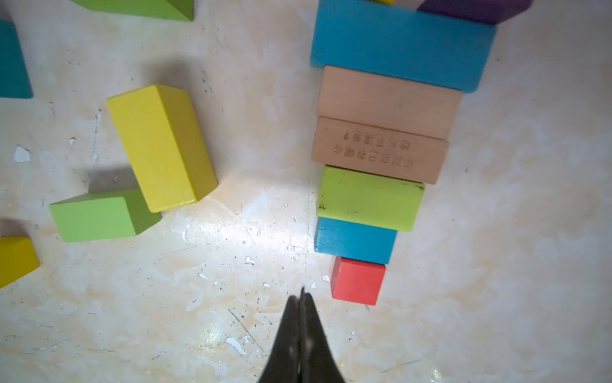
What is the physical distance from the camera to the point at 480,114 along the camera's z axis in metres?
0.130

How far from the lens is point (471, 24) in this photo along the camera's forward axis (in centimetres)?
10.7

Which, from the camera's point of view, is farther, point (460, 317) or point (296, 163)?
point (460, 317)

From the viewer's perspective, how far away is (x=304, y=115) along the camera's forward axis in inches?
5.30

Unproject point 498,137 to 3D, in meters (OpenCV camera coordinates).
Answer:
(0.123, -0.028, 0.133)

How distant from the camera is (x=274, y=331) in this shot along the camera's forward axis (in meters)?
0.177

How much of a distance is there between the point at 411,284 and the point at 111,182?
0.748ft

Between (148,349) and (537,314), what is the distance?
1.040 ft

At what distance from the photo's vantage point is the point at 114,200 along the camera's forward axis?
0.128 m

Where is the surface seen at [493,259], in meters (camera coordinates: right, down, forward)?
(0.139, 0.049, 0.153)

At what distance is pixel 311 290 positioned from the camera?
0.544ft

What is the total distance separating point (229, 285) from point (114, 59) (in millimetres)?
160

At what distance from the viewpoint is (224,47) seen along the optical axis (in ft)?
0.417

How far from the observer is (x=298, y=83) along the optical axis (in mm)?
130

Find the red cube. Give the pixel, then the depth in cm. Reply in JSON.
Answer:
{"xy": [358, 281], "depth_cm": 14.4}

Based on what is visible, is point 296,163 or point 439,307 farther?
point 439,307

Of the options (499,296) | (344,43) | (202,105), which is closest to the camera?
(344,43)

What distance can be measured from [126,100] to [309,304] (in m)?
0.126
